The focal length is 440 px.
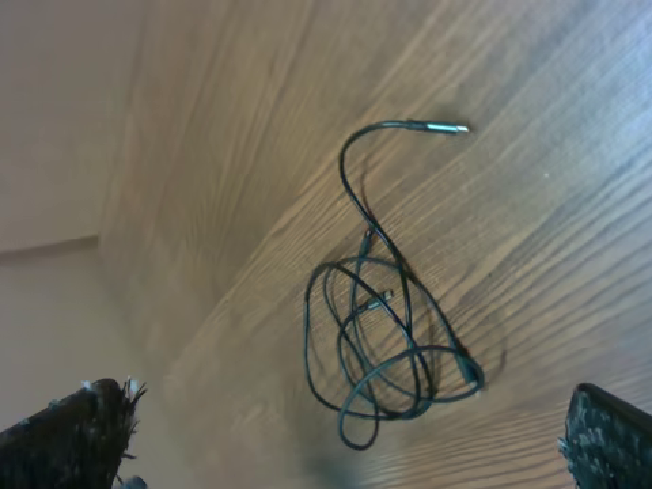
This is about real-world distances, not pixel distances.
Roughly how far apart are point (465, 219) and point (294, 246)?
0.226 m

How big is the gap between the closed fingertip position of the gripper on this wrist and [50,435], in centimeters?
5.4

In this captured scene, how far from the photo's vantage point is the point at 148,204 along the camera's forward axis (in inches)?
31.61

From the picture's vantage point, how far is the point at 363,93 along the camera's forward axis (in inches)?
14.84

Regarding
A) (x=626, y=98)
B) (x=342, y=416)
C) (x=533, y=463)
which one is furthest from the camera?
(x=342, y=416)

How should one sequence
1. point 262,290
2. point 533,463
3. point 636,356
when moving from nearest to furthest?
point 636,356 < point 533,463 < point 262,290

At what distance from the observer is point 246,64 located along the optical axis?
488mm

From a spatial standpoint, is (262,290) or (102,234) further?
(102,234)

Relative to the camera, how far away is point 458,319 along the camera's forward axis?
14.25 inches

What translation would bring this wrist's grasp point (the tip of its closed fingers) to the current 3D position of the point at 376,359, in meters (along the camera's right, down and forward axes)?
(0.047, 0.083, 0.355)

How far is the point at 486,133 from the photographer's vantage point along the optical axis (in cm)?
30.4

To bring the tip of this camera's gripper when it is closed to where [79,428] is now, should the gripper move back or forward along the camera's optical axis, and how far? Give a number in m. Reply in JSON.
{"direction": "back", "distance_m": 0.018}

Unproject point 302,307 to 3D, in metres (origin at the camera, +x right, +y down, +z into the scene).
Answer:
(-0.027, 0.075, 0.526)

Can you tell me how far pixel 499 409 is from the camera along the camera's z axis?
354 mm

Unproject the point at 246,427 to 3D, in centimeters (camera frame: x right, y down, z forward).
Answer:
(-12.8, 29.8, 72.8)

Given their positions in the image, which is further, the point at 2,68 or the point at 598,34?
the point at 2,68

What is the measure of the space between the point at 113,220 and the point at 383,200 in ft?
2.525

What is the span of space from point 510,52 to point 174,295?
2.298 ft

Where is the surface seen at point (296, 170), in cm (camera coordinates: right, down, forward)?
(-3.0, -7.8, 46.9)

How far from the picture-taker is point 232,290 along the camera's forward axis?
0.645 m

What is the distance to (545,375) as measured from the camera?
315 millimetres

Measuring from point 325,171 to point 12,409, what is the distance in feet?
2.843

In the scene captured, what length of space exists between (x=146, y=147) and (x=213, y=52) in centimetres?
27.8

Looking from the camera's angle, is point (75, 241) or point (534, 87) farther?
point (75, 241)

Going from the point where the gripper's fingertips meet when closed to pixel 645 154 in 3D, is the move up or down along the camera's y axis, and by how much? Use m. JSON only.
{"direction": "up", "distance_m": 0.085}

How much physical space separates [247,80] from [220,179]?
148 mm

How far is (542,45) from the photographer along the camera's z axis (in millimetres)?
263
